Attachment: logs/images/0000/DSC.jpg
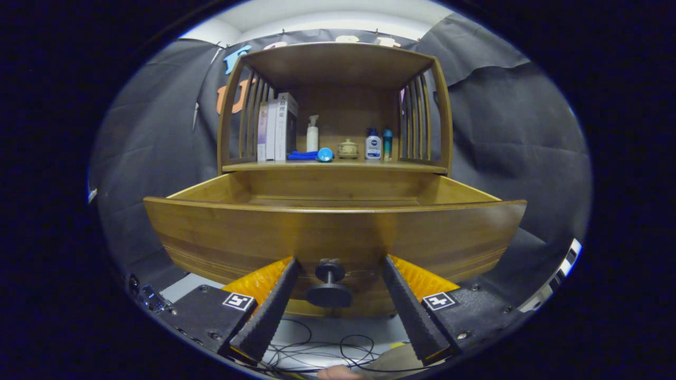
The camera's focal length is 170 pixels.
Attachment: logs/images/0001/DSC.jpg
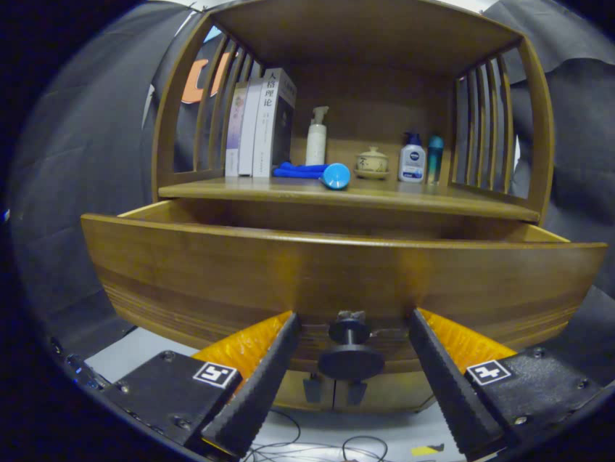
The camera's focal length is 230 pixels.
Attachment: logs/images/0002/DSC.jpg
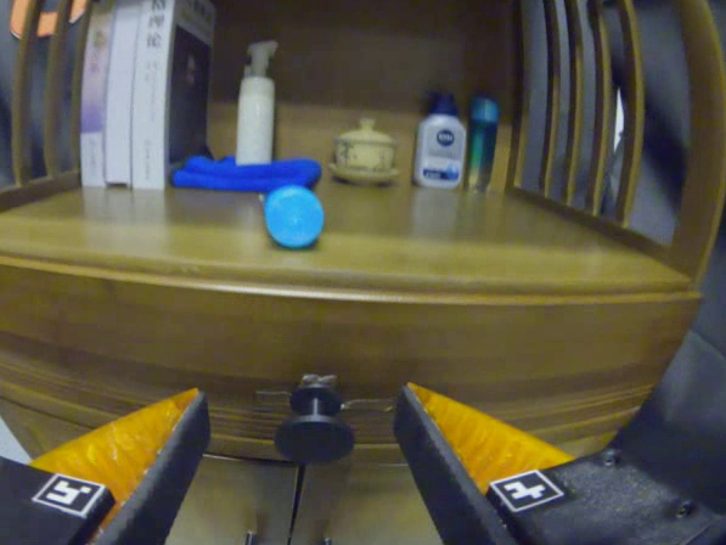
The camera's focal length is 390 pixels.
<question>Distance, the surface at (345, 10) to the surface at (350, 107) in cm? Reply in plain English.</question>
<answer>Best guess: 19.0 centimeters.</answer>
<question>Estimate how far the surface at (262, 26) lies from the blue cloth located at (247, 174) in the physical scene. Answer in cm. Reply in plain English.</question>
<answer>approx 30.4 centimeters</answer>
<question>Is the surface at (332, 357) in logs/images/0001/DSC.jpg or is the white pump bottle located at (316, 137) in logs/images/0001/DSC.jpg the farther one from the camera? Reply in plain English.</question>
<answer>The white pump bottle located at (316, 137) in logs/images/0001/DSC.jpg, it's more distant.</answer>
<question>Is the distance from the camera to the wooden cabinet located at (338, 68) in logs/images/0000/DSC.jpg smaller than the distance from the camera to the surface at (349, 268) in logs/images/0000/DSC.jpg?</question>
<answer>no</answer>
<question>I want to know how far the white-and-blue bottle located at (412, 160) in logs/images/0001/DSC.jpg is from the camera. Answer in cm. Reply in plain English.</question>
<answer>About 47.7 centimeters from the camera.</answer>
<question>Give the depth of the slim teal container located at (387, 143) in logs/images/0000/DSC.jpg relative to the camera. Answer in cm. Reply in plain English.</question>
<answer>The depth is 63.1 centimeters.</answer>
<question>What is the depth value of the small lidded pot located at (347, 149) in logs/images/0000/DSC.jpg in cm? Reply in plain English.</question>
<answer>The depth is 58.9 centimeters.</answer>
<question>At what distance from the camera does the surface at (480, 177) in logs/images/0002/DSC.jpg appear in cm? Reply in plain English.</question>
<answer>58.4 centimeters from the camera.</answer>
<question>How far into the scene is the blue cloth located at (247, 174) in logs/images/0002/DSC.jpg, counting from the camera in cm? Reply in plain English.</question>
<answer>About 43.9 centimeters from the camera.</answer>
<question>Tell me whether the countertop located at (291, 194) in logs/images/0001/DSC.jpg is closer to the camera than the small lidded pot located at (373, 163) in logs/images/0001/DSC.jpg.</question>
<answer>yes</answer>
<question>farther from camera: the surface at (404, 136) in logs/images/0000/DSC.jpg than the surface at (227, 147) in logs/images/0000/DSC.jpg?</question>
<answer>yes</answer>
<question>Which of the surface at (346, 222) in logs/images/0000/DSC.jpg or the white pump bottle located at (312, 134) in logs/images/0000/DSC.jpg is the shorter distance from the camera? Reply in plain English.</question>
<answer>The surface at (346, 222) in logs/images/0000/DSC.jpg is nearer the lens.</answer>
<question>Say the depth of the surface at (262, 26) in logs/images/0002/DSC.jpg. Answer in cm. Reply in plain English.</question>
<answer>Looks like 47.5 centimeters.</answer>
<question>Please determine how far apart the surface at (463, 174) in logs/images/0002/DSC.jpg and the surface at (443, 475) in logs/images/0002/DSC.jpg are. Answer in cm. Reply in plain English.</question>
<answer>Looks like 56.8 centimeters.</answer>
